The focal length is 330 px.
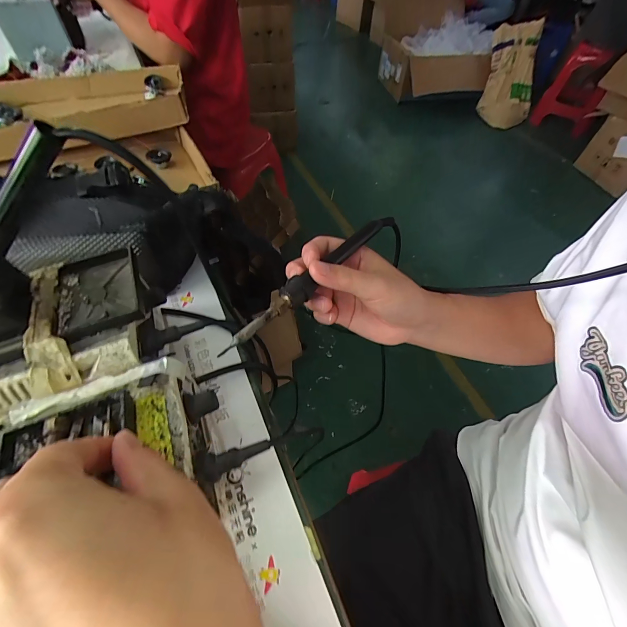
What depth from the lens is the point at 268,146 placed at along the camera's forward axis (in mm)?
1171

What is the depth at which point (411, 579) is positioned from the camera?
35.0 cm

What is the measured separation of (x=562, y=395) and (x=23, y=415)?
16.28 inches

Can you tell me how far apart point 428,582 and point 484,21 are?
254.8 cm

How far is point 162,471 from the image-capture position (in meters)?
0.148

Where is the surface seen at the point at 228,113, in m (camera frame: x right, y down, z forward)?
(-0.246, -0.575, 0.939)

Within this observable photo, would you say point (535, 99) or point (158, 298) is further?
point (535, 99)

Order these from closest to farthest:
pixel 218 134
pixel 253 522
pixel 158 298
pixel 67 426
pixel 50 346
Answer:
1. pixel 67 426
2. pixel 50 346
3. pixel 253 522
4. pixel 158 298
5. pixel 218 134

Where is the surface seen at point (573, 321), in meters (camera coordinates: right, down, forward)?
(0.216, 0.007, 0.271)

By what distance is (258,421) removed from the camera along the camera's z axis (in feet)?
0.962

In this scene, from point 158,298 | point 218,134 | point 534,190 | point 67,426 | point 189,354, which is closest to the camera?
point 67,426

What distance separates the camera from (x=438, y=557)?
0.351 meters

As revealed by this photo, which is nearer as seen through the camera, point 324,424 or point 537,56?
point 324,424

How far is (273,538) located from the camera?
24.4 centimetres

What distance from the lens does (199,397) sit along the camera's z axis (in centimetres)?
24.8

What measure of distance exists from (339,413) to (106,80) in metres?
0.990

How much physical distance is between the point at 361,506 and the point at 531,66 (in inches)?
89.27

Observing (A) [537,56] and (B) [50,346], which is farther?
(A) [537,56]

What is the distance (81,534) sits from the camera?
9.9 centimetres

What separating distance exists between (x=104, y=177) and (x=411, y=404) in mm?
990

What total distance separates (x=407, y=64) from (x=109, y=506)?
245.3cm

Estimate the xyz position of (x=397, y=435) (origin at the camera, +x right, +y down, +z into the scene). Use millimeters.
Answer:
(263, 382, 1023)

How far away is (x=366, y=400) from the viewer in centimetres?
107.5
